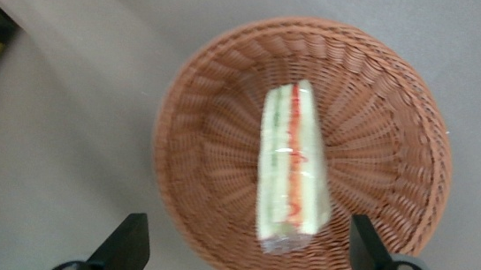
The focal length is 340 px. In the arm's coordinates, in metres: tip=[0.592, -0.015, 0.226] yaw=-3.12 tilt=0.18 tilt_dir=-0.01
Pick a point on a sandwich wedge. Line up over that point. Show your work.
Sandwich wedge: pixel (293, 162)
Going straight down, the gripper lands at: (290, 144)
Gap right in the image ≈ 0.004 m
Gap up in the image ≈ -0.013 m
Image right, in the arm's axes = (cos(yaw), sin(yaw)) = (cos(-3.12), sin(-3.12)) = (-1.000, -0.022)
Image up, in the arm's axes = (-sin(yaw), cos(yaw)) = (0.022, -1.000)
Move = gap right × image right + gap up × image up = 0.004 × (-1.000, -0.022) + (-0.013) × (0.022, -1.000) = (-0.004, 0.013) m
New position = tip + move = (0.592, -0.015) + (-0.004, 0.013) = (0.588, -0.002) m
Length of the move = √((-0.004)² + 0.013²) = 0.014 m
Lined up to begin with (within 0.02 m)? 0.014 < 0.02, so yes
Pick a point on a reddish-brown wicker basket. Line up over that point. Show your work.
Reddish-brown wicker basket: pixel (394, 132)
Going straight down, the gripper lands at: (290, 144)
Gap right in the image ≈ 0.099 m
Gap up in the image ≈ -0.003 m
Image right, in the arm's axes = (cos(yaw), sin(yaw)) = (cos(-3.12), sin(-3.12)) = (-1.000, -0.022)
Image up, in the arm's axes = (-sin(yaw), cos(yaw)) = (0.022, -1.000)
Move = gap right × image right + gap up × image up = 0.099 × (-1.000, -0.022) + (-0.003) × (0.022, -1.000) = (-0.099, 0.001) m
New position = tip + move = (0.592, -0.015) + (-0.099, 0.001) = (0.493, -0.014) m
Length of the move = √((-0.099)² + 0.001²) = 0.099 m
Lined up to begin with (within 0.02 m)? 0.099 ≥ 0.02, so no
